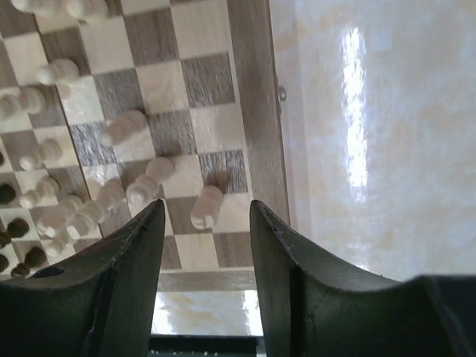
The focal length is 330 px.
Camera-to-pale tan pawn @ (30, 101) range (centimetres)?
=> The depth is 21.5cm.
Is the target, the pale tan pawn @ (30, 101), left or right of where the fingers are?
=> Should be left.
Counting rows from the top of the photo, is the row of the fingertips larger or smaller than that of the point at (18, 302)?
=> The row number is smaller for the fingertips.
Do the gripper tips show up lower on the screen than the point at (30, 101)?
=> Yes.
